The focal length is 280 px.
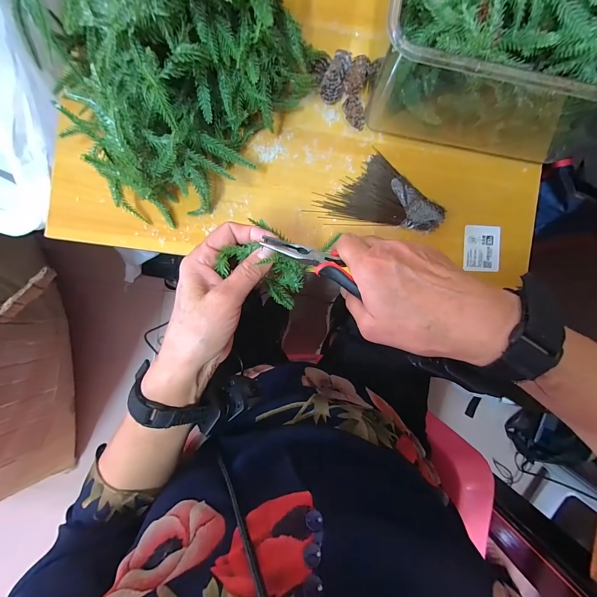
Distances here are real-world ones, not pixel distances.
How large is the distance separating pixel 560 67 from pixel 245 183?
30.9 centimetres

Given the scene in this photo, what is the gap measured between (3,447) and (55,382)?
0.131 meters

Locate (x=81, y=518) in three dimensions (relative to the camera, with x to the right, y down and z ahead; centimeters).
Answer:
(-18.9, 19.2, 24.5)

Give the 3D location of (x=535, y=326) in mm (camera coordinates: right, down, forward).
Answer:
(128, 15, 151)

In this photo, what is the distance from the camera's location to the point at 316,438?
0.275 meters

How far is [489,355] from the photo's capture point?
0.524 ft

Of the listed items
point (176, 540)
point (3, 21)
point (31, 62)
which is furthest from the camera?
point (31, 62)

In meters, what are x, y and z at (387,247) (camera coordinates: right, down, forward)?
(0.066, -0.037, 0.207)

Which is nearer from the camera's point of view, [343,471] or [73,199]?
[343,471]

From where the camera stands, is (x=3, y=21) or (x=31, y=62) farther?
(x=31, y=62)

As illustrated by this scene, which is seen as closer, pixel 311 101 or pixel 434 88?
pixel 434 88

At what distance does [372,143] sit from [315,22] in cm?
16.0

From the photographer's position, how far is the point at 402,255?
19.9 cm

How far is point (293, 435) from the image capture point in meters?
0.278

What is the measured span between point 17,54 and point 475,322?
0.480 meters

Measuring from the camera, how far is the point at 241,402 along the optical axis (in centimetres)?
24.8

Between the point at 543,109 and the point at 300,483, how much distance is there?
0.398 metres

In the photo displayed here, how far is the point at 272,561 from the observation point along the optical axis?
0.572 feet

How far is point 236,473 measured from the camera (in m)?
0.237

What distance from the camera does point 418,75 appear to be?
29.7cm

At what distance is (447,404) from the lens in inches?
35.93

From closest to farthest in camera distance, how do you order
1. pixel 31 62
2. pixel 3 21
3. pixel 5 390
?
1. pixel 3 21
2. pixel 31 62
3. pixel 5 390

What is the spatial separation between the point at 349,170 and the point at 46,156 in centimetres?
36.1
